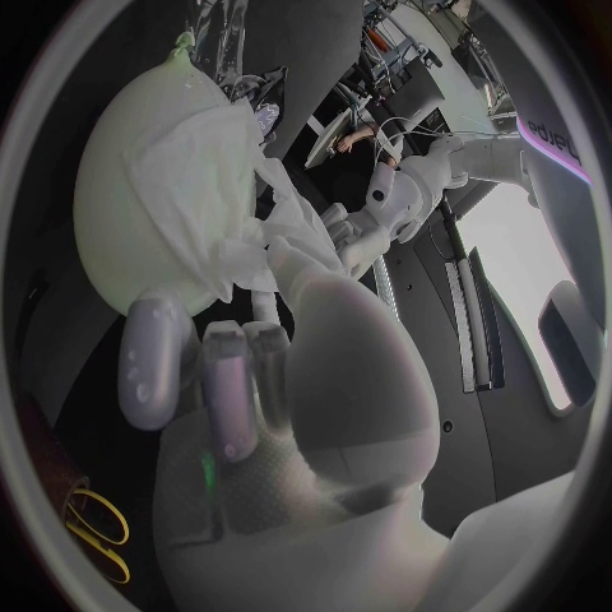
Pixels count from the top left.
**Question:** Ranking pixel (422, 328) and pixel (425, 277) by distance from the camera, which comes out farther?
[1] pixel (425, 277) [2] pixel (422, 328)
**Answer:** [1] pixel (425, 277)

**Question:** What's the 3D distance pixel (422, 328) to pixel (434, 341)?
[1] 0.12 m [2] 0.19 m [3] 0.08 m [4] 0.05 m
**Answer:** [2] 0.19 m

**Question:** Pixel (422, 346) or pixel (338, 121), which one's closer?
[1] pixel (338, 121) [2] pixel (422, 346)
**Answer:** [1] pixel (338, 121)

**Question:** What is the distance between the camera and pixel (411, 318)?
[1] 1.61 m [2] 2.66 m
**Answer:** [1] 1.61 m

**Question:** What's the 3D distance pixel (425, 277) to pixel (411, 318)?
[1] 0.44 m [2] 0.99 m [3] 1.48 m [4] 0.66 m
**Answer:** [1] 0.44 m

